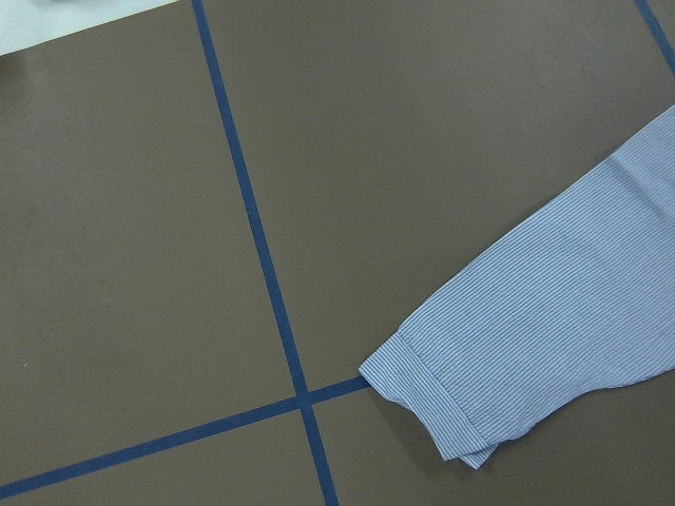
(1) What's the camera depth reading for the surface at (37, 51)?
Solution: Looks like 47.9 centimetres.
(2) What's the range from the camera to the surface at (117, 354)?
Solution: I'd say 40.8 centimetres.
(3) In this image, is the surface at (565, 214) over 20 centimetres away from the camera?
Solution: yes
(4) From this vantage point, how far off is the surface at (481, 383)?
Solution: 38.2 centimetres from the camera.
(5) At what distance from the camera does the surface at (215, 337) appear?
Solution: Roughly 40.7 centimetres.
